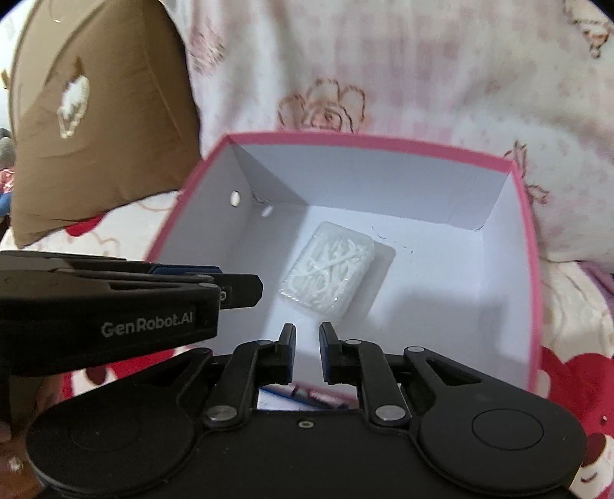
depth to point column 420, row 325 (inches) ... 10
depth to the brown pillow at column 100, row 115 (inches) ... 12
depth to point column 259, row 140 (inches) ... 10
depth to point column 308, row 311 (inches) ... 10
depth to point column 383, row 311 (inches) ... 10
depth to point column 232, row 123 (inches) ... 12
